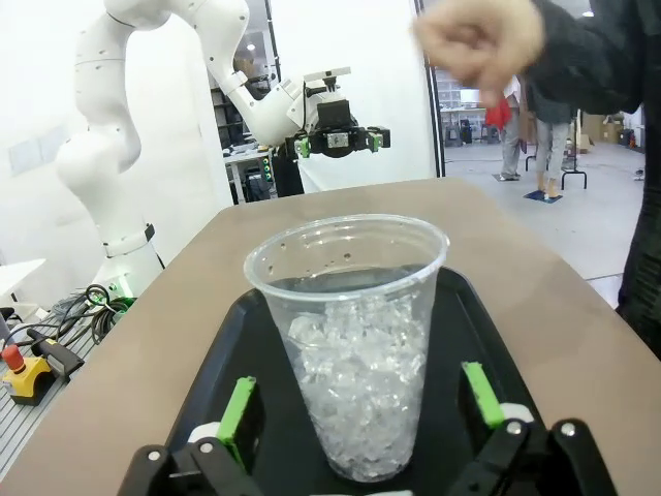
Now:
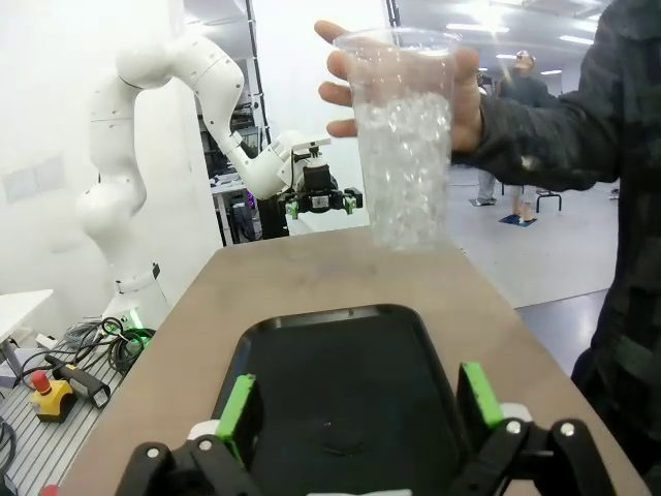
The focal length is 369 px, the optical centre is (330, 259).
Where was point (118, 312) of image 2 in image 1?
[106, 279]
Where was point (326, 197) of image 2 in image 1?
[346, 135]
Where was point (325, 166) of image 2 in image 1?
[344, 101]
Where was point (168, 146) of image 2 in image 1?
[176, 108]
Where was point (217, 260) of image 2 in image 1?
[220, 220]
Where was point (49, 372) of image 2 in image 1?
[27, 348]
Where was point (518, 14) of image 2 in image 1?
out of view
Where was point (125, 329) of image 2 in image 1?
[112, 298]
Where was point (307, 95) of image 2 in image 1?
[324, 58]
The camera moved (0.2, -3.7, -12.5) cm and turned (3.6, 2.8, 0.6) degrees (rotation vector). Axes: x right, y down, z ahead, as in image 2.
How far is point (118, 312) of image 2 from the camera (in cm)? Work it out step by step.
Match in image 1: (106, 279)
Lens distortion: too large to triangulate
Estimated depth ≈ 77.4 cm
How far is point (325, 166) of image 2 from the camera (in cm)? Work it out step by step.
Match in image 1: (344, 101)
Lens distortion: too large to triangulate
Estimated depth ≈ 69.1 cm
